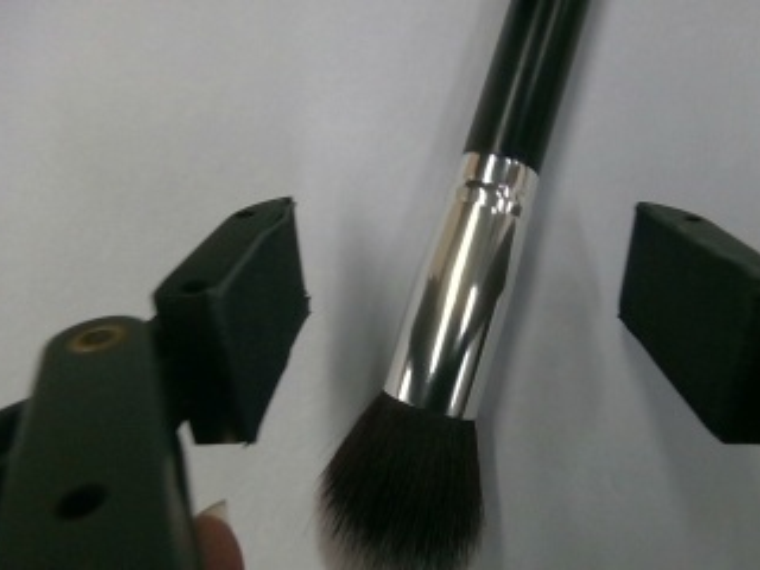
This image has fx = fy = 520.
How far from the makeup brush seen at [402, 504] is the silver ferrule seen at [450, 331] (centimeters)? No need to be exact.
approximately 3 centimeters
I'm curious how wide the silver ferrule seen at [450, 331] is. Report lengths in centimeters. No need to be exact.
approximately 2 centimeters
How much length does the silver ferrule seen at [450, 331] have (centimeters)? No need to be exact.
approximately 5 centimeters
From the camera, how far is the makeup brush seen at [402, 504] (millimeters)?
approximately 91 millimeters
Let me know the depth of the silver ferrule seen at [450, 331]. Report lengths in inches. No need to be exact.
approximately 4 inches
